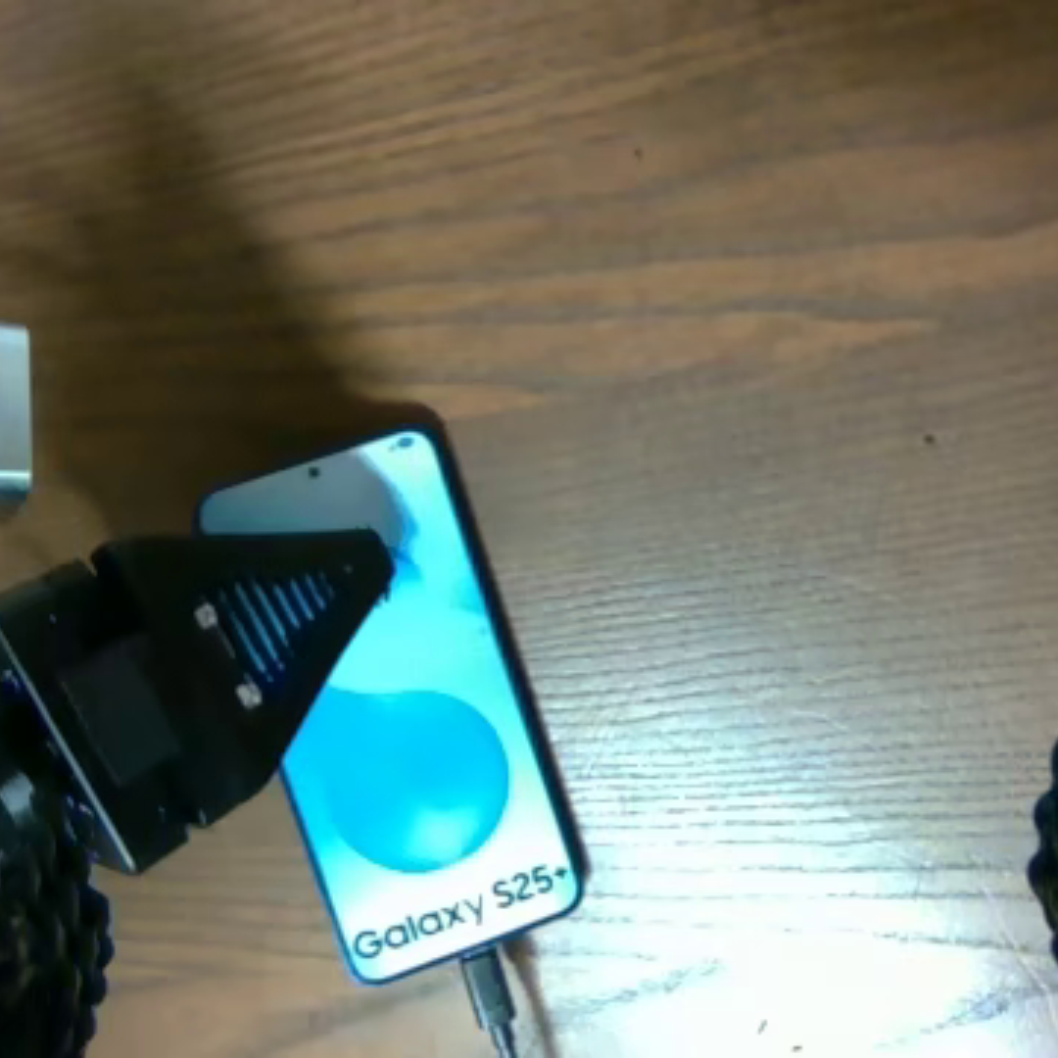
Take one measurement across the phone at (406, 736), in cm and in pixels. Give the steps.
Real size ≈ 15.4 cm
Endpoints: (314, 460), (478, 948)
Size in the image = √((478 - 314)² + (948 - 460)²) = 515 px
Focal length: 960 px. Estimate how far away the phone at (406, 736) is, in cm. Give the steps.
Depth = focal length × real size / size in the image = 960 × 15.4 / 515 = 28.7 cm
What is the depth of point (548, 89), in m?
0.269
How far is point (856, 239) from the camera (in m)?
0.253
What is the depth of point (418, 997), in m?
0.319
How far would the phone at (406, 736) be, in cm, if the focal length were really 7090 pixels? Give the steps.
Depth = focal length × real size / size in the image = 7090 × 15.4 / 515 = 212.0 cm
